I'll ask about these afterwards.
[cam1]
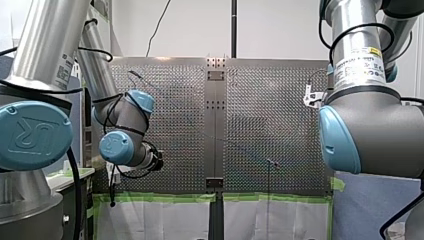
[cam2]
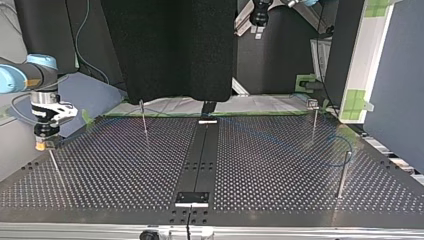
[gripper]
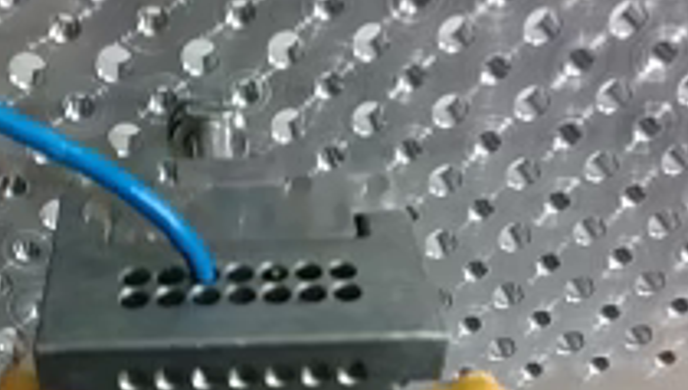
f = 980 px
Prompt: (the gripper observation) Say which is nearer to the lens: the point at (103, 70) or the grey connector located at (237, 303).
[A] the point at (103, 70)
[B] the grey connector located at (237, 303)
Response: B

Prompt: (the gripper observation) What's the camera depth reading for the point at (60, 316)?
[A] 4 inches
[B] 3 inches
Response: A

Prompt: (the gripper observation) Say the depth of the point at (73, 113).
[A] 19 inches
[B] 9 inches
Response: B

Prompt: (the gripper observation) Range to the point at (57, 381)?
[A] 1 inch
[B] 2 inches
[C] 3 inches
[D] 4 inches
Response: D

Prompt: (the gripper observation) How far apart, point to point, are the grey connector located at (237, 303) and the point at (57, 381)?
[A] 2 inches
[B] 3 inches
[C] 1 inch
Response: C

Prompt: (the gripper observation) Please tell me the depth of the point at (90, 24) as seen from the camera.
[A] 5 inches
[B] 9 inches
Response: B

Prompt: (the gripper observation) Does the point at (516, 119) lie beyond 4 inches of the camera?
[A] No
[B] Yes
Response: B

